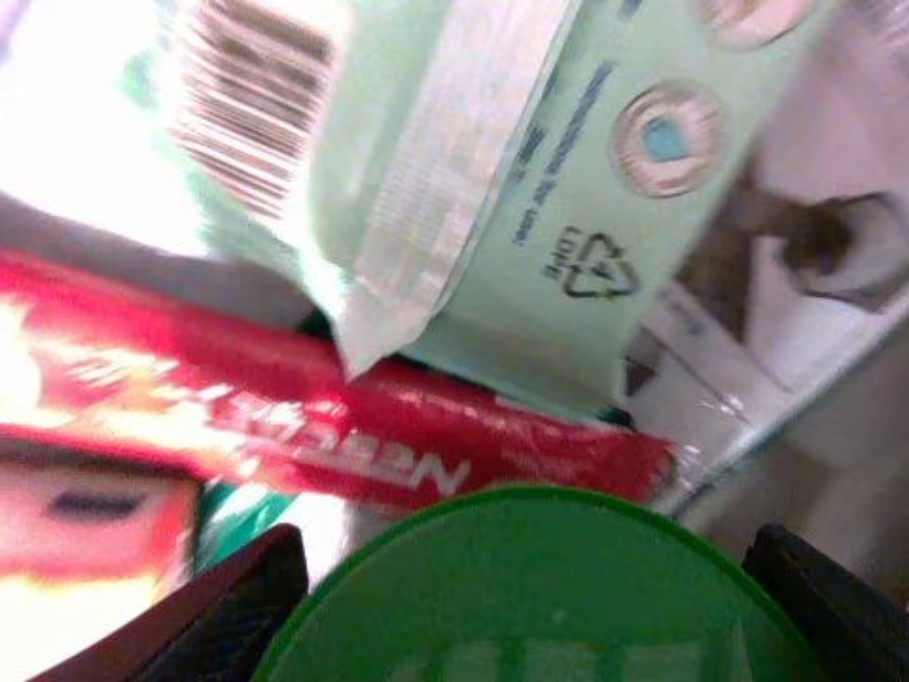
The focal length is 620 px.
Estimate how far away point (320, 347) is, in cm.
9.6
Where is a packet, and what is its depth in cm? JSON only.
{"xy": [61, 358], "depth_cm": 8.3}
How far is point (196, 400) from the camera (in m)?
0.089
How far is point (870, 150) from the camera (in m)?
0.100
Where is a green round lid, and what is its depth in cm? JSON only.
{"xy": [533, 584], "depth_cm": 7.2}
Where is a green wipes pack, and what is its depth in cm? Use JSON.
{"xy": [464, 158], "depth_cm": 7.5}
